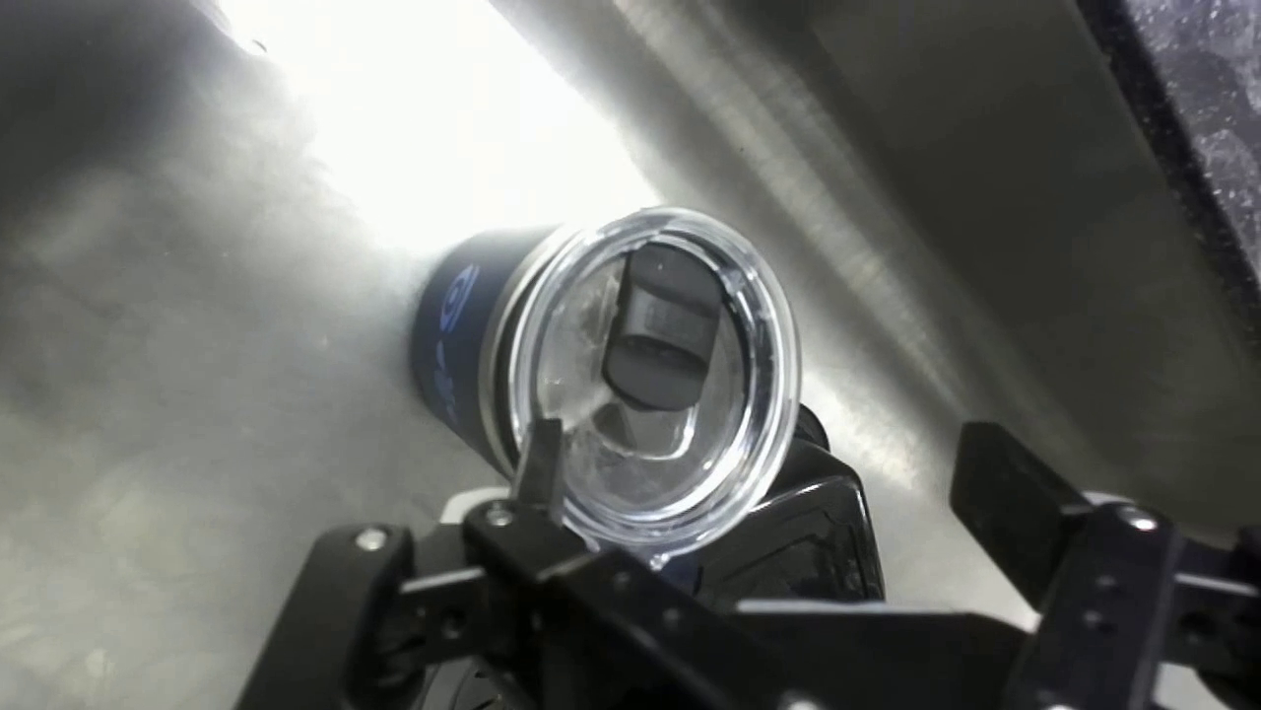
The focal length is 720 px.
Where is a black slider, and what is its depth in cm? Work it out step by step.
Position in the image: (658, 351)
Edges: (646, 408), (682, 251)
Apparent span = √((682 − 646)² + (408 − 251)²) = 161 px
Real span ≈ 4.1 cm
Distance from the camera = focal length × real span ÷ apparent span = 720 × 4.1 ÷ 161 = 18.3 cm
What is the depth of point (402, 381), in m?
0.256
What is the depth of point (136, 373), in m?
0.220
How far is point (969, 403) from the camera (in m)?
0.384
